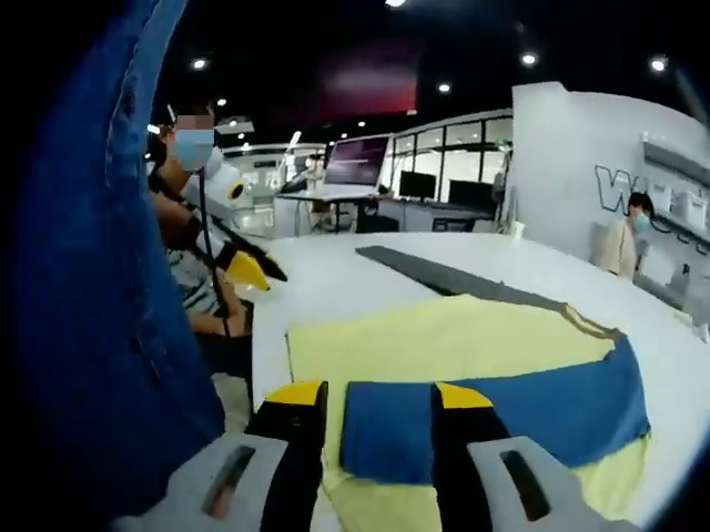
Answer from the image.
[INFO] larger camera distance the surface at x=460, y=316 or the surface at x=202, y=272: surface at x=202, y=272
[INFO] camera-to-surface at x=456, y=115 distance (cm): 349.7
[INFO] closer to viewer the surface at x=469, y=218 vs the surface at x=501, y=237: surface at x=501, y=237
